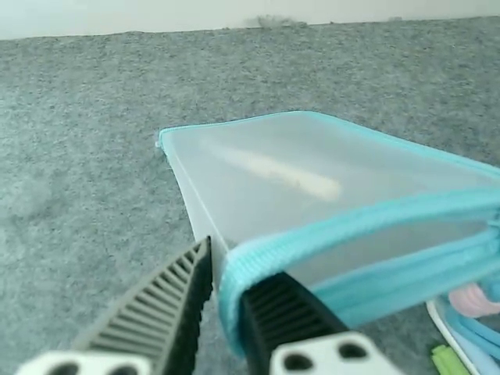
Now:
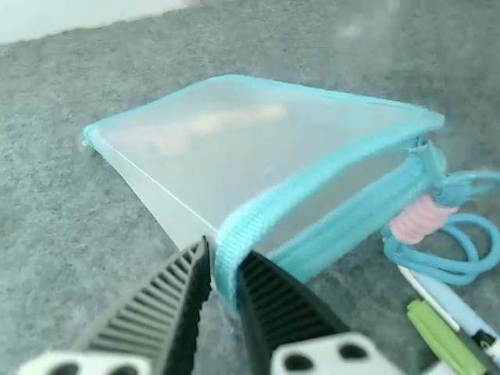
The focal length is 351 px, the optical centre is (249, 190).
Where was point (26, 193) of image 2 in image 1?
[76, 180]
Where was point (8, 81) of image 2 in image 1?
[70, 71]
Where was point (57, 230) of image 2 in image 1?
[102, 220]
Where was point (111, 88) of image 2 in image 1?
[166, 93]
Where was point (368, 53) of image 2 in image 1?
[417, 96]
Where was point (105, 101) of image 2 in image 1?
[159, 104]
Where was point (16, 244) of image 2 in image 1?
[61, 228]
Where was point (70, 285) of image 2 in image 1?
[109, 275]
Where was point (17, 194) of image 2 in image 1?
[67, 180]
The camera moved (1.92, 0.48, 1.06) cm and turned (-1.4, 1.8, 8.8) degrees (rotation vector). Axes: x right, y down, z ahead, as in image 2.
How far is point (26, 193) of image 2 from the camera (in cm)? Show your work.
Match in image 1: (76, 180)
Lens distortion: small
Corrected for the turn = (76, 180) rotated by (1.4, -1.8, -8.8) degrees = (62, 199)
Parallax in x = 62 − 26 = 36 px
Pixels from centre = 62 − 249 = -187 px
Depth = (focal length × move right − pixels from centre × move ahead) / parallax = (351 × 1.92 − (-187) × 1.06) / 36 = (673.92 − (-198.22)) / 36 = 872.14 / 36 = 24.2 cm
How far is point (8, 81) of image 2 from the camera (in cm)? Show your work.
Match in image 1: (70, 71)
Lens distortion: small
Corrected for the turn = (70, 71) rotated by (1.4, -1.8, -8.8) degrees = (37, 90)
Parallax in x = 37 − 8 = 29 px
Pixels from centre = 37 − 249 = -212 px
Depth = (focal length × move right − pixels from centre × move ahead) / parallax = (351 × 1.92 − (-212) × 1.06) / 29 = (673.92 − (-224.72)) / 29 = 898.64 / 29 = 31.0 cm
